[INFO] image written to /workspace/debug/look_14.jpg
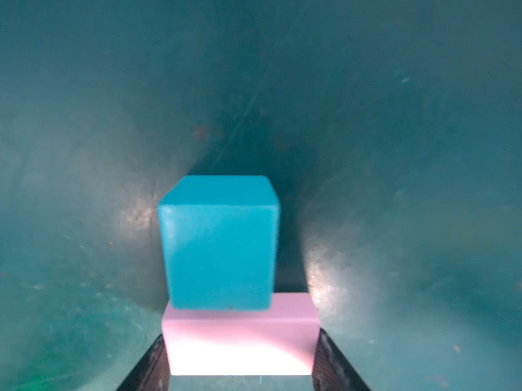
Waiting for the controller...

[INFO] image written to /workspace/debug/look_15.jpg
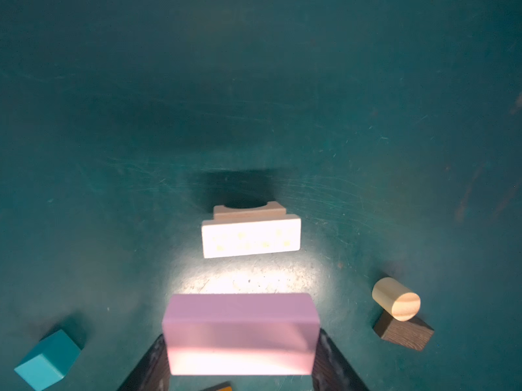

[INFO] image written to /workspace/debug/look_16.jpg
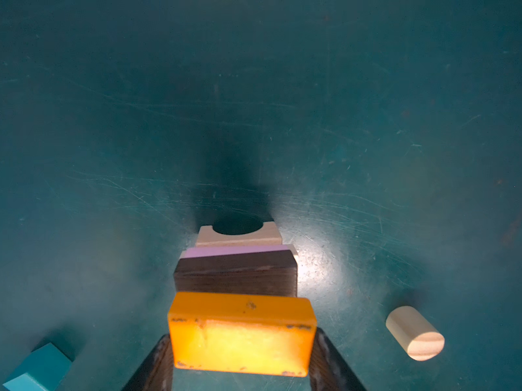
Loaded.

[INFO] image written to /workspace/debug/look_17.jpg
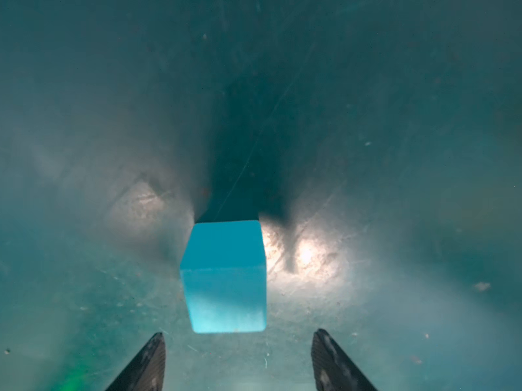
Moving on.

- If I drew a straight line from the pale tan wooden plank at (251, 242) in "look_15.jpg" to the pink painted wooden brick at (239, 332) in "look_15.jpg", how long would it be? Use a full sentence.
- The direct distance between the pale tan wooden plank at (251, 242) in "look_15.jpg" and the pink painted wooden brick at (239, 332) in "look_15.jpg" works out to 83 mm.
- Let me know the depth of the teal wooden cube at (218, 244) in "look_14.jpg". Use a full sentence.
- Seen from the camera, the teal wooden cube at (218, 244) in "look_14.jpg" lies at a depth of 55 mm.
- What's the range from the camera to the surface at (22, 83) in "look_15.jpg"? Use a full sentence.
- The surface at (22, 83) in "look_15.jpg" sits 150 mm from the camera.
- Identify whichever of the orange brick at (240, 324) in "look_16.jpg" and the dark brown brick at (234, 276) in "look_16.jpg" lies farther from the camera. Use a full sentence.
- Out of the orange brick at (240, 324) in "look_16.jpg" and the dark brown brick at (234, 276) in "look_16.jpg", the one further from the camera is the dark brown brick.
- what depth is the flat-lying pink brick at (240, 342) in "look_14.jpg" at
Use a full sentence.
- Along the camera's viewing axis, the flat-lying pink brick at (240, 342) in "look_14.jpg" is 78 mm out.
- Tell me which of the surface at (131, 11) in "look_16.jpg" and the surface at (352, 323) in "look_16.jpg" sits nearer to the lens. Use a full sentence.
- Of the two, the surface at (131, 11) in "look_16.jpg" and the surface at (352, 323) in "look_16.jpg", the one nearest the camera is the surface at (131, 11) in "look_16.jpg".
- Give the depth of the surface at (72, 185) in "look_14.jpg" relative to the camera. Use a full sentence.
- The surface at (72, 185) in "look_14.jpg" has a depth from the camera of 73 mm.
